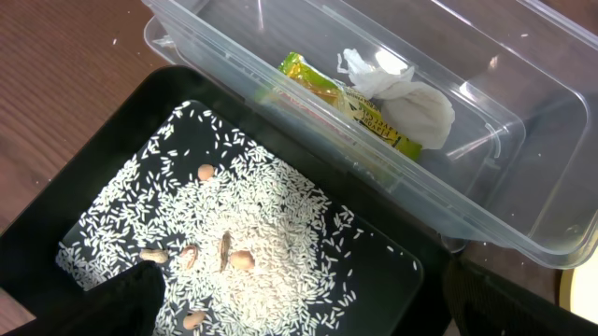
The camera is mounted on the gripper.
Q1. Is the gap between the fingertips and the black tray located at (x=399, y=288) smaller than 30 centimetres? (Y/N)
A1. Y

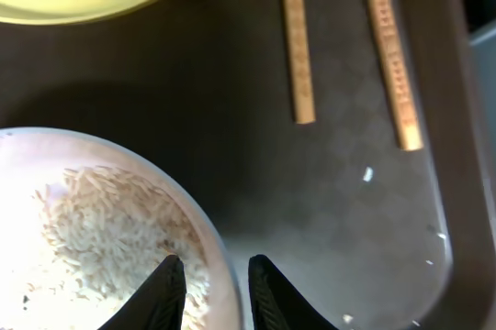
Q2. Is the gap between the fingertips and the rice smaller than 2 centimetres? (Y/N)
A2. N

